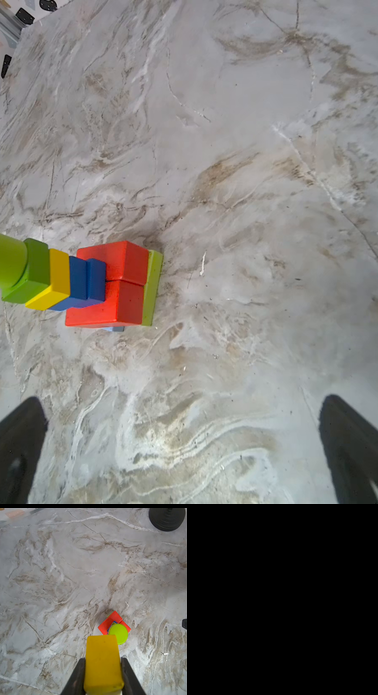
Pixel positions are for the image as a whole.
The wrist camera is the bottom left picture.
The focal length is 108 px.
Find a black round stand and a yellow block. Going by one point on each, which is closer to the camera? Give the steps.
Black round stand: at (166, 516), depth ≈ 34.4 cm
Yellow block: at (102, 651), depth ≈ 9.7 cm
Depths: 9.7 < 34.4
Closer to the camera: yellow block
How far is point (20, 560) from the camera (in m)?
0.340
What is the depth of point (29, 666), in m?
0.296
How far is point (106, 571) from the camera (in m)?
0.336
